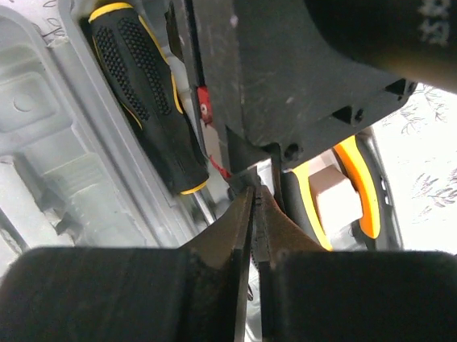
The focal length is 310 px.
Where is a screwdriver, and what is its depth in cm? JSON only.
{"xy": [139, 74], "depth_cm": 12.4}
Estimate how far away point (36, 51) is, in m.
0.13
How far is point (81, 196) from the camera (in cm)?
14.3
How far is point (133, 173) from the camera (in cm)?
14.1
